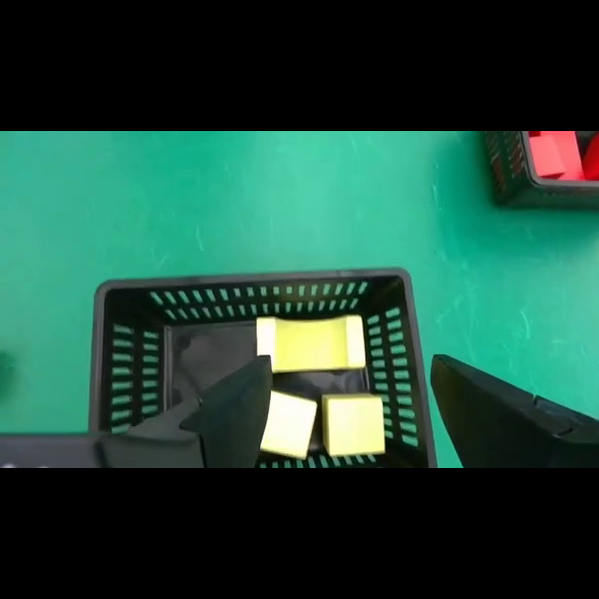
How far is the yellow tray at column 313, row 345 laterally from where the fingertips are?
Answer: left: 15 mm
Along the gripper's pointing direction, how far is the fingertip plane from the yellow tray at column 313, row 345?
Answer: 65 mm
